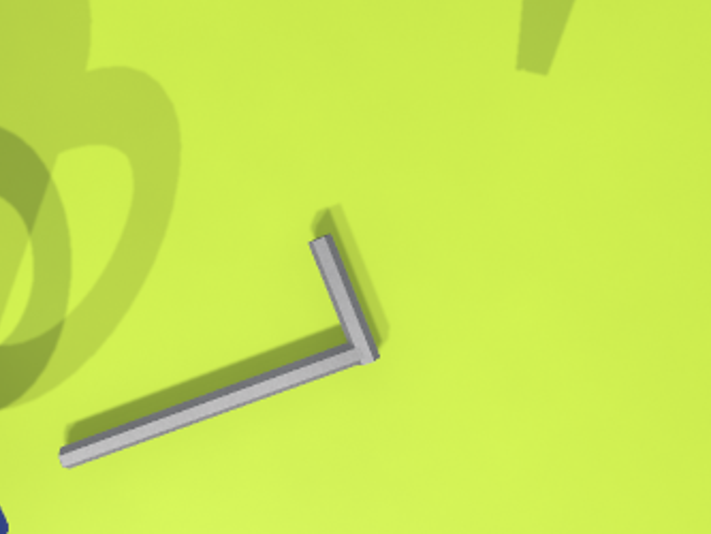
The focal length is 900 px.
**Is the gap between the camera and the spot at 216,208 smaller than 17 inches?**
Yes.

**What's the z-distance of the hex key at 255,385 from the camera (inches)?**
Approximately 8.5 inches.

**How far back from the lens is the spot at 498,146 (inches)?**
Approximately 8.4 inches.

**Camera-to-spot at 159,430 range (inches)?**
Approximately 8.6 inches.

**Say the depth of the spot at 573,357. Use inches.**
Approximately 8.6 inches.

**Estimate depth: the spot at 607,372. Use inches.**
Approximately 8.6 inches.

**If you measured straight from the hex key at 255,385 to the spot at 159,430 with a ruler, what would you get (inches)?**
Approximately 1.1 inches.

